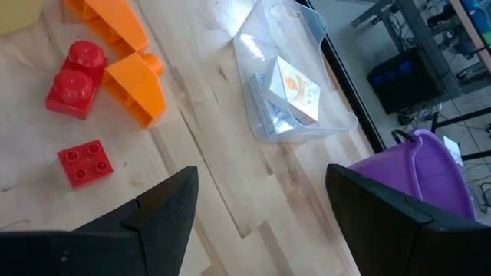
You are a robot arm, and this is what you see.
If I'm looking into the lens and want the smaller red brick near 85,162 moved next to the card pack near 295,91, do I move it to my right or left?

left

A robot reported the smaller red brick near 85,162 as the more distant object compared with the card pack near 295,91. Was that report accurate?

no

Moving at the same steady speed straight from the camera, which could the gripper reach first, the card pack near 295,91 or the smaller red brick near 85,162?

the smaller red brick

If one person said the card pack near 295,91 is left of the smaller red brick near 85,162 and another said the smaller red brick near 85,162 is left of the card pack near 295,91, which claim would be right, the first claim or the second claim?

the second claim

